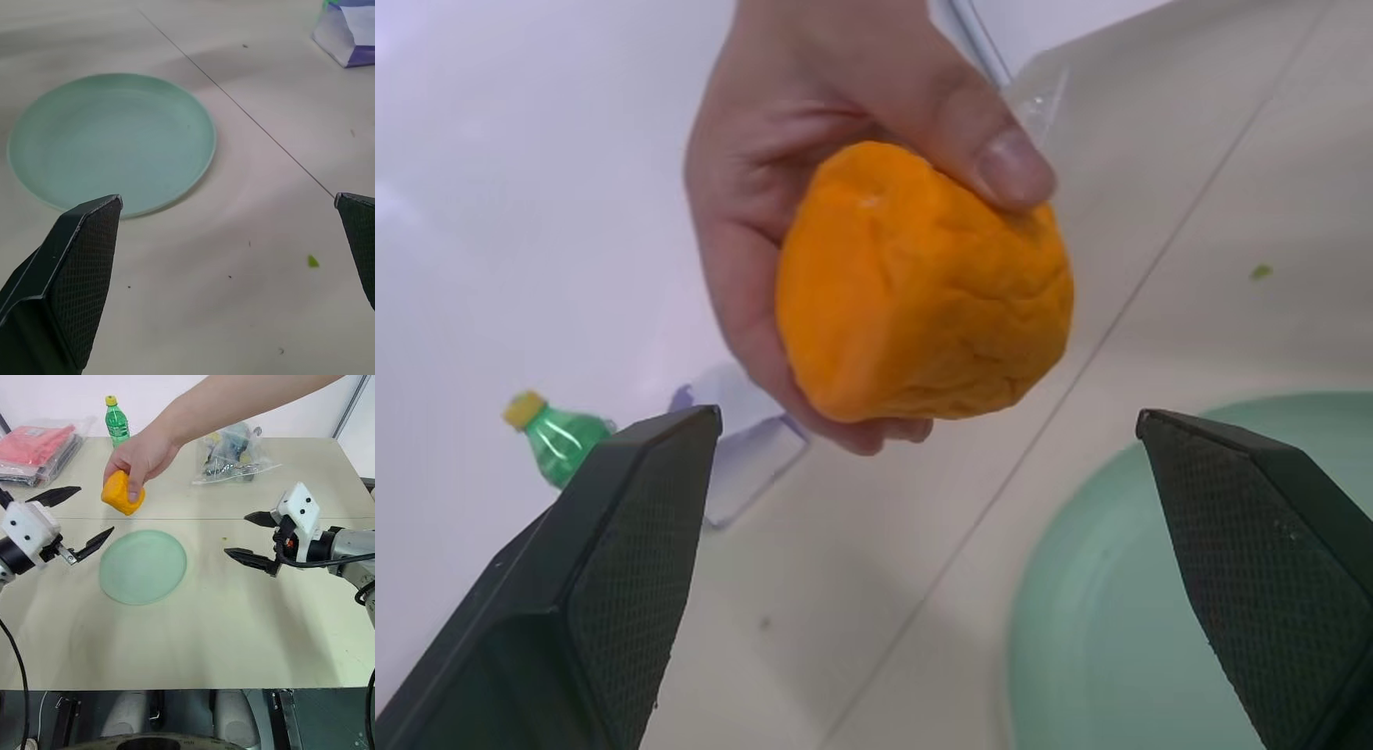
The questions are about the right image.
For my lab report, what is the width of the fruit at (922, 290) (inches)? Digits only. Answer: 3
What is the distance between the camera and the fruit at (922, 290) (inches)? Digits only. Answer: 4
